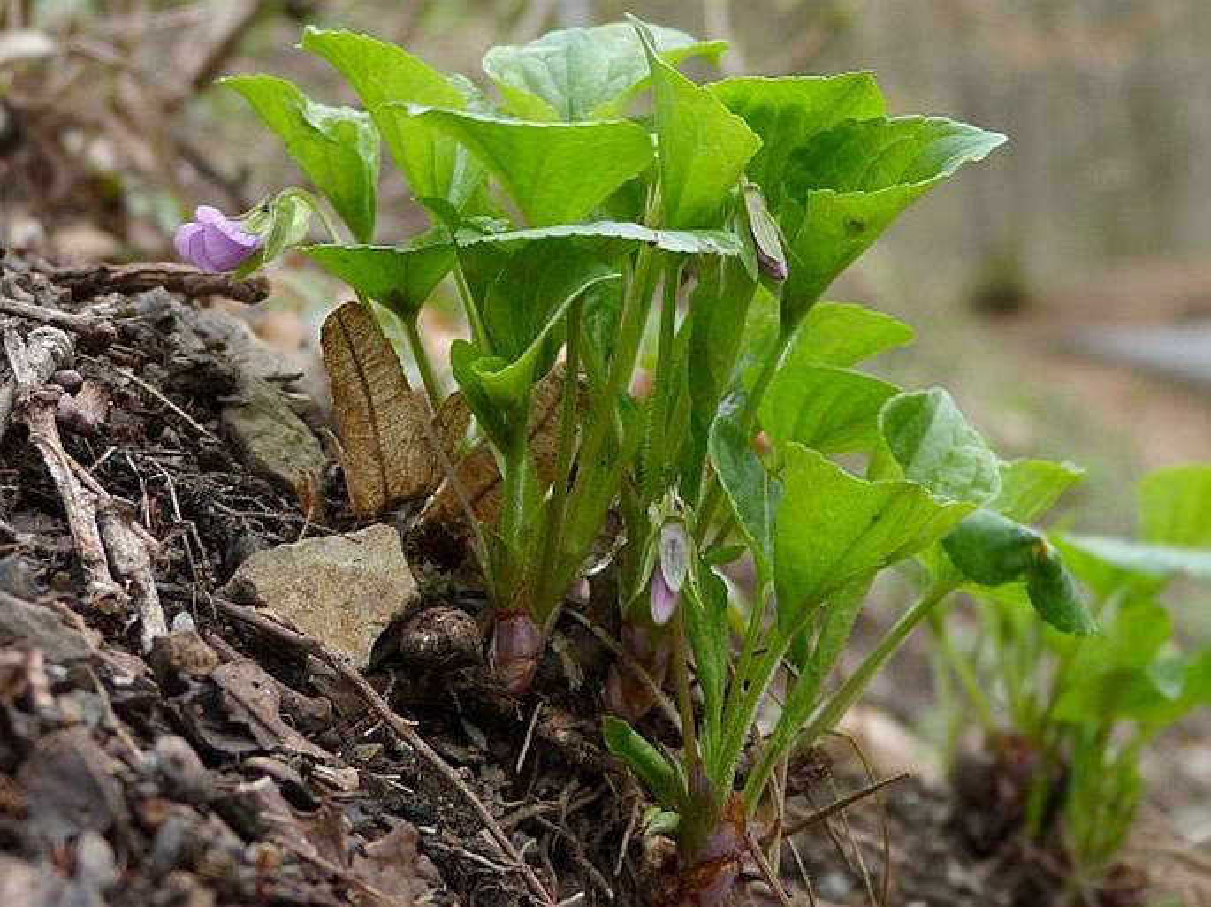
Tell me the width of the dry stick @ (x=154, y=280) in the real world.
0.5cm.
From the image, estimate how long the small stone @ (x=333, y=587) really is.
2.8cm.
Using depth, how far is the green stem @ (x=561, y=464) from the small stone @ (x=333, y=587)?
3.8cm.
How much is the width of the withered leaf @ (x=382, y=414)?
1.9cm.
